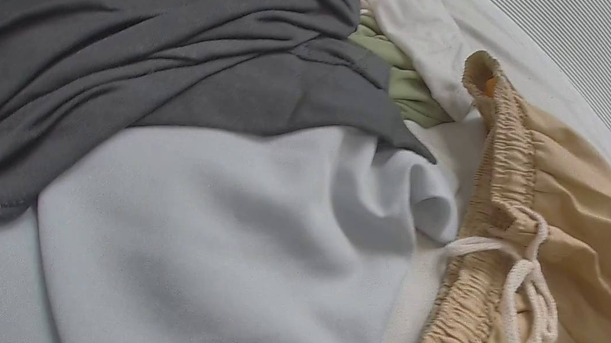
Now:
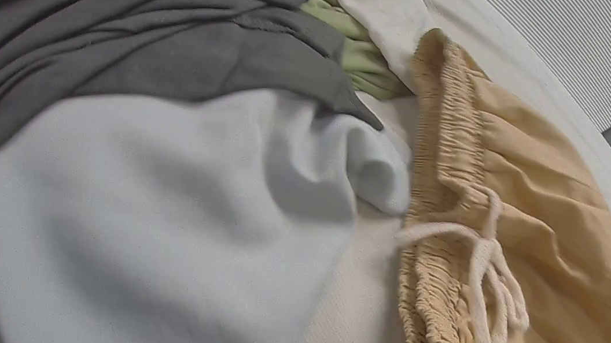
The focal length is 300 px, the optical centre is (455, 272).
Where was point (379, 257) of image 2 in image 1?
[435, 285]
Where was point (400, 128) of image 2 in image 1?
[447, 157]
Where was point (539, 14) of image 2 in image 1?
[560, 30]
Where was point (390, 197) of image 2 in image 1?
[444, 228]
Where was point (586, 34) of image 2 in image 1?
[607, 49]
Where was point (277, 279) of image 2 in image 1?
[349, 310]
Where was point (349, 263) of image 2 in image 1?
[409, 291]
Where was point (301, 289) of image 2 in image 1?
[370, 319]
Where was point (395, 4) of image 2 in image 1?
[434, 32]
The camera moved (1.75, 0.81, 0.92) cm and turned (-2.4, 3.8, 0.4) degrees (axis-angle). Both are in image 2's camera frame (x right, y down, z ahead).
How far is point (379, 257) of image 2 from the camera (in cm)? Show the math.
In image 1: (435, 285)
Lens distortion: small
Corrected for the turn = (435, 285) rotated by (2.4, -3.8, -0.4) degrees = (415, 273)
Disparity in x = 415 - 379 = 36 px
Pixels from centre = 415 - 455 = -40 px
Depth = (focal length × move right - pixels from centre × move ahead) / disparity = (300 × 1.75 - (-40) × 0.92) / 36 = (525 - (-36.8)) / 36 = 561.8 / 36 = 15.6 cm
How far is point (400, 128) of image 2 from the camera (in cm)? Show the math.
In image 1: (447, 157)
Lens distortion: too large to triangulate
Depth ≈ 19.7 cm
